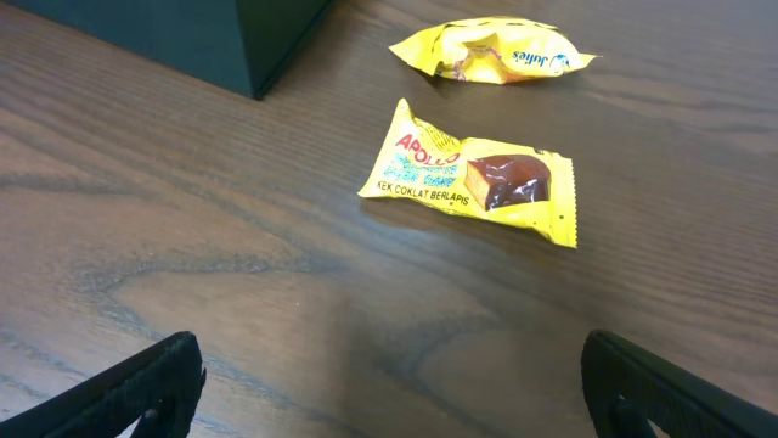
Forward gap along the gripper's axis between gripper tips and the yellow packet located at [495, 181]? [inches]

Approximately 4.4 inches.

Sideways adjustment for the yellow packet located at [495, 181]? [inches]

2.1 inches right or so.

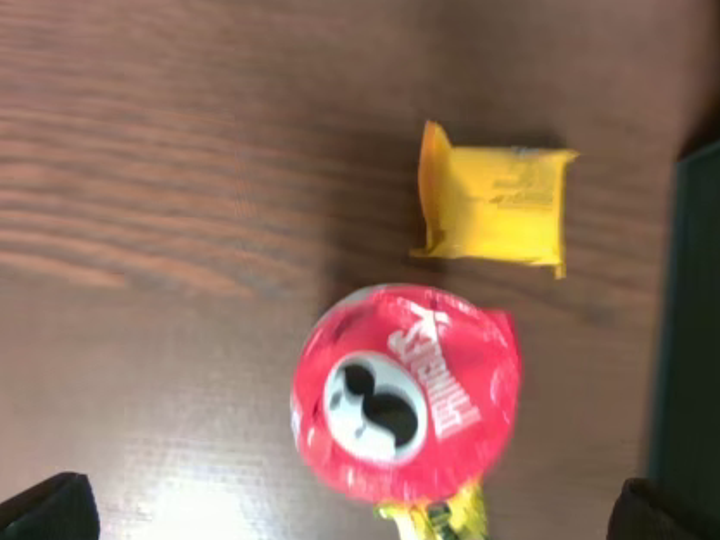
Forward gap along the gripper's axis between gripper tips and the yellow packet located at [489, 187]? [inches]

Approximately 7.1 inches.

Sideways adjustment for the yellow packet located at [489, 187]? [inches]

2.5 inches right or so.

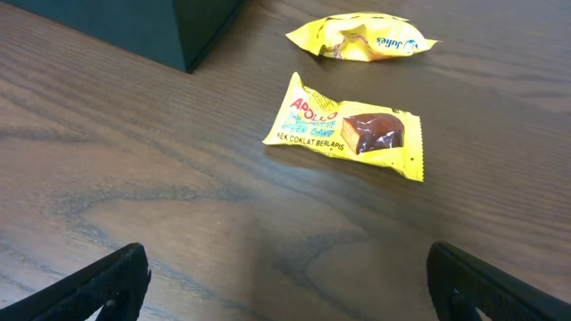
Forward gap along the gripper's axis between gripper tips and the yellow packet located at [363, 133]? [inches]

Approximately 4.4 inches.

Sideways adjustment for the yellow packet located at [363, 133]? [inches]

2.1 inches right or so.

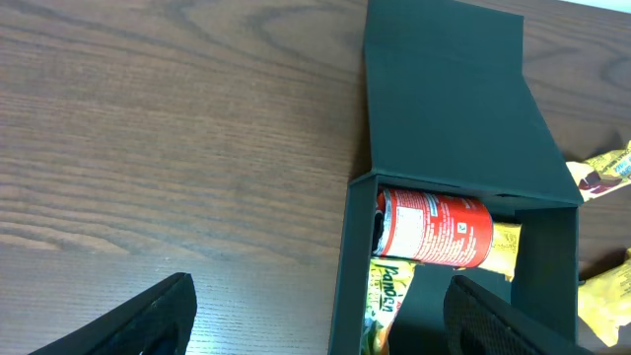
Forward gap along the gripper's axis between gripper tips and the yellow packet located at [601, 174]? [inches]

Approximately 10.3 inches.

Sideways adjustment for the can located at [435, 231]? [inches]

4.0 inches right or so.

